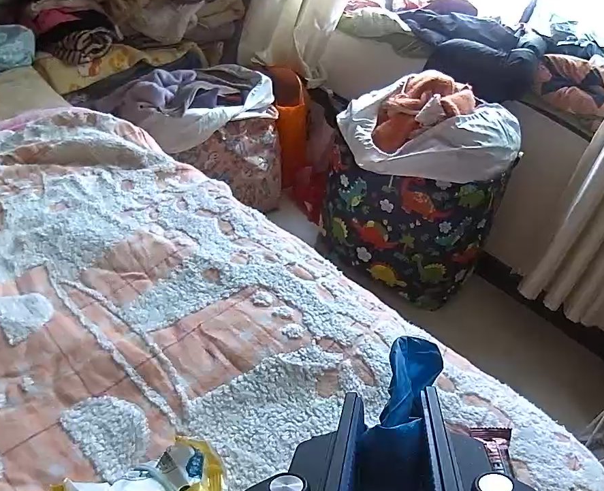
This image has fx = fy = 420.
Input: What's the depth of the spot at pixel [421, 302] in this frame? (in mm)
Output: About 1201 mm.
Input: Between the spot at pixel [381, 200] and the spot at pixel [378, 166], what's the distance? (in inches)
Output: About 4.6 in.
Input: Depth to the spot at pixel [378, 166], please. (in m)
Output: About 1.018 m.
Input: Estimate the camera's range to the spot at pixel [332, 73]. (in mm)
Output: About 1605 mm.
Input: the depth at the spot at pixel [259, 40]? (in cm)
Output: About 152.7 cm.
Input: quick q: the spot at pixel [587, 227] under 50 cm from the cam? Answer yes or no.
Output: No.
